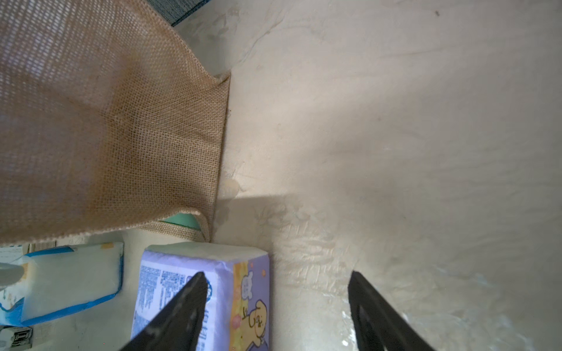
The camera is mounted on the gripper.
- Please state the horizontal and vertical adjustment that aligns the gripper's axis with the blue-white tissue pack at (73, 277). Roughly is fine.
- 24 cm left; 11 cm down
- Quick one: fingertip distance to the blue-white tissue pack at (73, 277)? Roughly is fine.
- 28 cm
